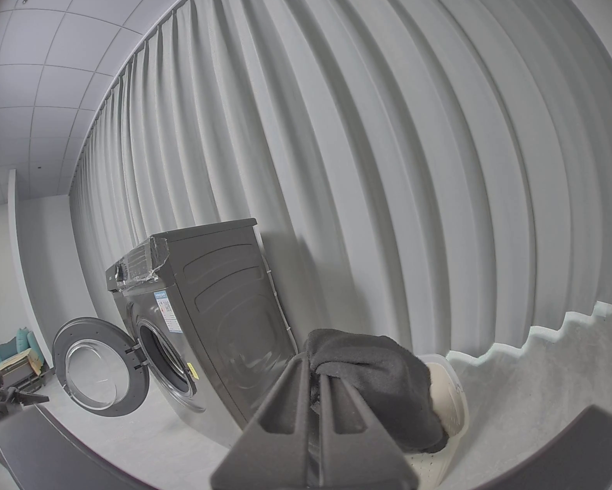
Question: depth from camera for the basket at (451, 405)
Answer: It's about 0.327 metres away.

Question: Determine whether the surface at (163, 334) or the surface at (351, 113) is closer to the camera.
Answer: The surface at (163, 334) is closer.

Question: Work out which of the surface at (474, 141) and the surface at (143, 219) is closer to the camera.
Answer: The surface at (474, 141) sits closer.

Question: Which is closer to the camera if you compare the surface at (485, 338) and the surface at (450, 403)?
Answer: The surface at (450, 403) is nearer the lens.

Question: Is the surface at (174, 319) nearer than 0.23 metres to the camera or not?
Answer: No

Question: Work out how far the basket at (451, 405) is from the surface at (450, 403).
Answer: It's about 0.009 metres.

